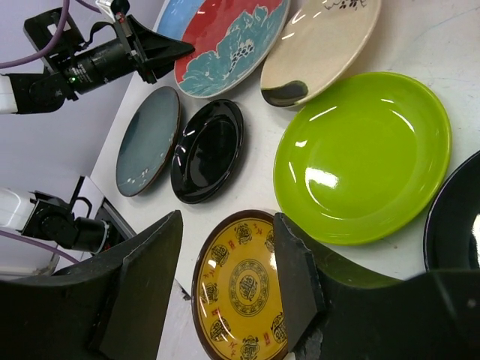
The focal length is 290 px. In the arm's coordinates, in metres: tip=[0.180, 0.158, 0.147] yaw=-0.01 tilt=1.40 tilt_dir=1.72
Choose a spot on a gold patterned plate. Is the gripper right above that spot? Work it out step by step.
Gold patterned plate: at (237, 311)
Spot straight below the gripper: (347, 256)
Error right in the picture ≈ -0.124 m
Error up in the picture ≈ -0.037 m
Picture right, in the arm's axes = (cos(yaw), sin(yaw)) = (cos(-0.01), sin(-0.01)) = (1.000, -0.010)
Picture up, in the arm's axes = (-sin(yaw), cos(yaw)) = (0.010, 1.000)
Move = error right · picture right + error up · picture up = -0.124 · (1.000, -0.010) + (-0.037) · (0.010, 1.000) = (-0.124, -0.036) m
Goal = tip + move = (0.180, 0.158) + (-0.124, -0.036) = (0.056, 0.122) m
Distance to move = √((-0.124)² + (-0.036)²) = 0.129 m
Lined up (within 0.02 m)? 0.129 ≥ 0.02, so no
